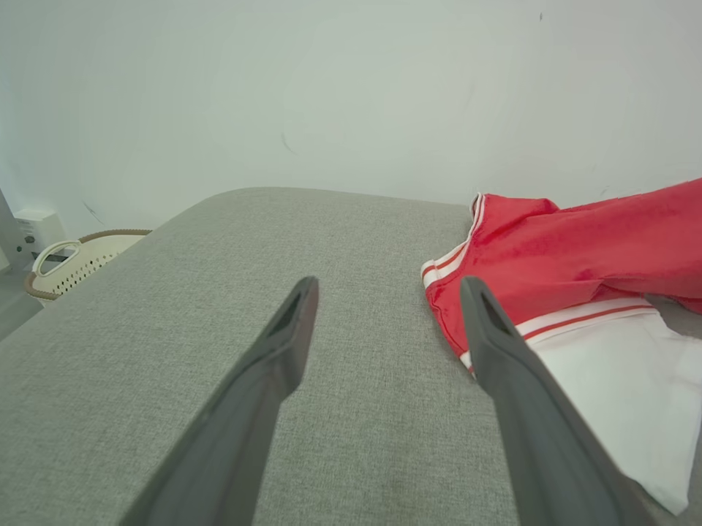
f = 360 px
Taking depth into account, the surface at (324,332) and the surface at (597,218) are 0.220 meters apart.
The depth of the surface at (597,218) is 0.255 meters.
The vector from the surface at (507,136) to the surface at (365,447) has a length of 0.528 meters.
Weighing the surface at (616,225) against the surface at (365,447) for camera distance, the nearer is the surface at (365,447).
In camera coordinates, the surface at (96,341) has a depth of 0.246 meters.
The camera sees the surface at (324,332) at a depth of 0.237 meters.
